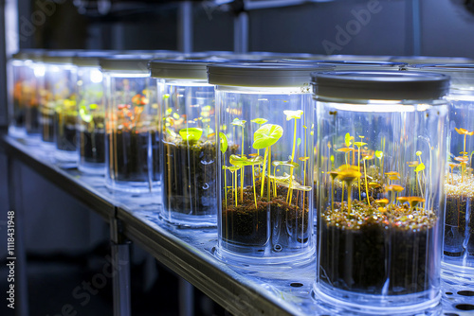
Q: What's nearer the camera in this picture, the plant stem at column 291, row 169 or the jar lid at column 379, row 85?
A: The jar lid is in front.
Q: Farther one, the spot at column 179, row 178 or the clear glass container at column 379, row 188?
A: The spot at column 179, row 178, I'd say.
Q: Distance of the young plant at column 295, row 117 from the lens?
A: I'd say 69 cm.
Q: Check whether the distance from the camera to the spot at column 203, row 106 exceeds 200 cm. Return a boolean.
A: False
